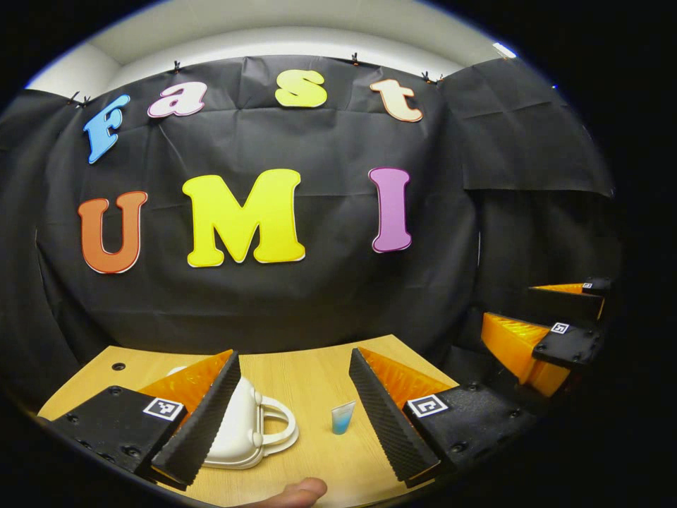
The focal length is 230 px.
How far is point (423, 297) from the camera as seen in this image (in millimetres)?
736

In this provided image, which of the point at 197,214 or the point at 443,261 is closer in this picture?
the point at 197,214

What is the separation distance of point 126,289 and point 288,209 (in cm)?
57.8

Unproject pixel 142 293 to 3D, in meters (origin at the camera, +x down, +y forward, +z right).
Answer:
(0.131, 0.478, -0.569)

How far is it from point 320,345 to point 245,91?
971mm

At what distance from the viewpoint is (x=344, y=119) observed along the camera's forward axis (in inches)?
23.87

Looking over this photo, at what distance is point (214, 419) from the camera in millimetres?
62

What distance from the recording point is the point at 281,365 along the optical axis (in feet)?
1.90

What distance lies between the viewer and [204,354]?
0.55 meters

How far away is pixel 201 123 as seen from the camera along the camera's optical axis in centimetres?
48.6

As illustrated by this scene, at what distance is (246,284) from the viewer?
0.57m

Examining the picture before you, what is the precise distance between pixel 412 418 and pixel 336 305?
2.008ft

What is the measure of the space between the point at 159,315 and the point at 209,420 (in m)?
0.66

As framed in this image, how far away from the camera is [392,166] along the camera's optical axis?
65.7 cm

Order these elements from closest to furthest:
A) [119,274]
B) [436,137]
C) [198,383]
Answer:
[198,383]
[119,274]
[436,137]

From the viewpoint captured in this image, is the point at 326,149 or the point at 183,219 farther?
the point at 326,149

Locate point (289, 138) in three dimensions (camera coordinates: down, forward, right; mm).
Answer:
(-376, 567, -127)

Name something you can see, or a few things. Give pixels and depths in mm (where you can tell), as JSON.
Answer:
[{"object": "small white suitcase", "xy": [240, 427]}, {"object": "small blue skin care tube", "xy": [342, 418], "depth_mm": 309}]
